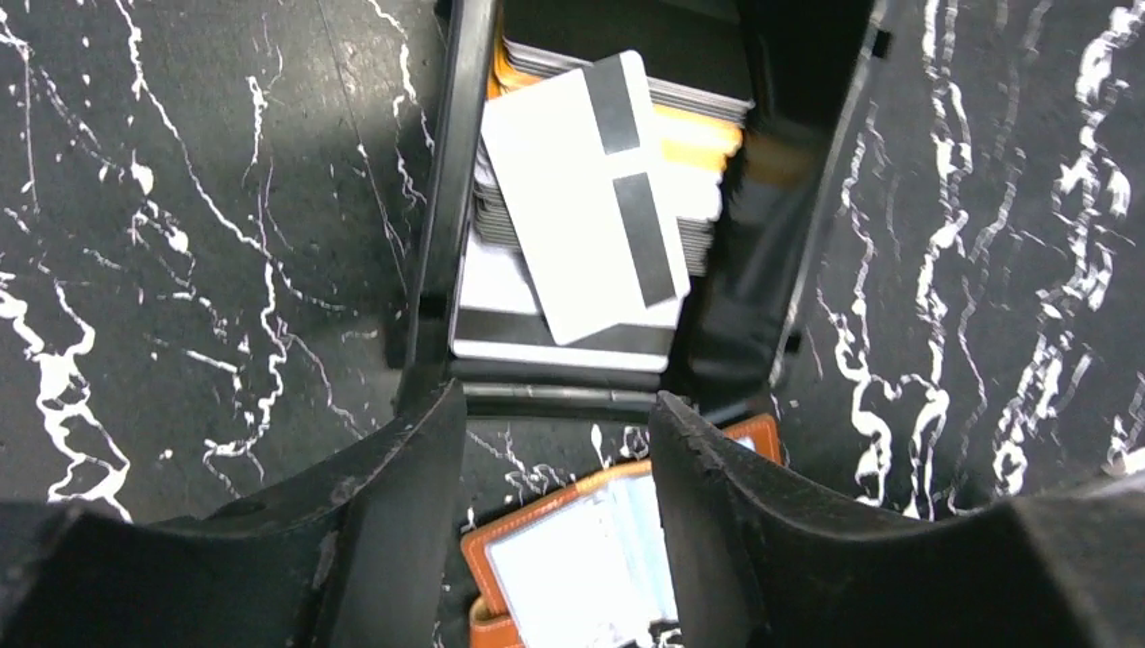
Tell me if the white card at (570, 141) is wider than 0.04 m.
yes
In the real world, how long is the white card at (570, 141)?
0.087 m
Depth to the white card at (570, 141), please.
0.187 m
